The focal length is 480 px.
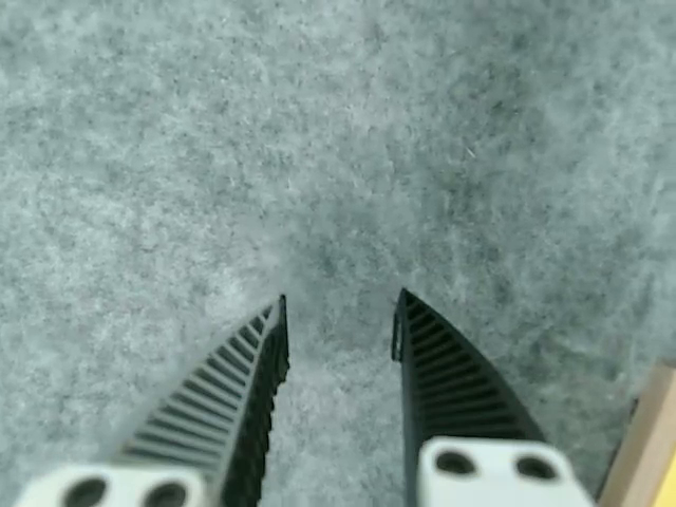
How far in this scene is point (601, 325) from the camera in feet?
0.49

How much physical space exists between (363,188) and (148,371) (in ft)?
0.27

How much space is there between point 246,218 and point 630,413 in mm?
135

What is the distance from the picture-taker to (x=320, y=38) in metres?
0.13

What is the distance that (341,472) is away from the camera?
14.7 centimetres

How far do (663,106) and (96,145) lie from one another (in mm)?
163

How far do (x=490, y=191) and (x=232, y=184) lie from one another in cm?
7.5

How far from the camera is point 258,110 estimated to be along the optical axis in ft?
0.43

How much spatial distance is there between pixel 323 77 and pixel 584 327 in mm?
109

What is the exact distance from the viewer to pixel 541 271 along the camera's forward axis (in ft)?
0.47

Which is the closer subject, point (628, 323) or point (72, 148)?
point (72, 148)

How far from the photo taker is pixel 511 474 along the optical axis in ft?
0.23

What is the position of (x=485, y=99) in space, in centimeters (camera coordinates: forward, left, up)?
(13.8, -4.3, 4.5)

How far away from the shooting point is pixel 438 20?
5.28 inches

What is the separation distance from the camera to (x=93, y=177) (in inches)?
5.10

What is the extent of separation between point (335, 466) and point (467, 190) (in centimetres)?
9.2

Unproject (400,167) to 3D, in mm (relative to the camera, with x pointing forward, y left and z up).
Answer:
(137, -19, 25)

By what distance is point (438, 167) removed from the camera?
138 millimetres

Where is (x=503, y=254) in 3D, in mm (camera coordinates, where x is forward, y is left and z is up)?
(143, -50, 1)
